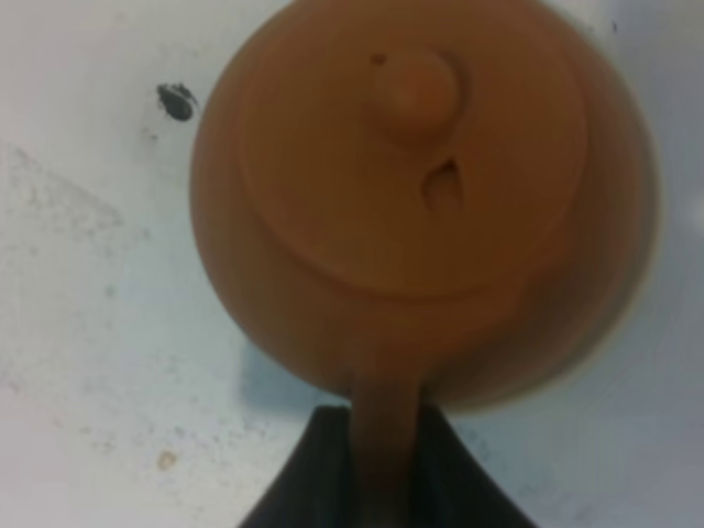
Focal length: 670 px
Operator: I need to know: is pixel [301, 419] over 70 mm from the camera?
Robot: yes
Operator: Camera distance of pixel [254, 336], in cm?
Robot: 17.3 cm
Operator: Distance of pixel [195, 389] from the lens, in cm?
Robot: 18.2 cm
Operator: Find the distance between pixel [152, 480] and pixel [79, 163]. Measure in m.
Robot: 0.089 m
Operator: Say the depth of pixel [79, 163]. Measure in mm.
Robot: 188 mm
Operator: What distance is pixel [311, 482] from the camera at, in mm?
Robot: 83 mm
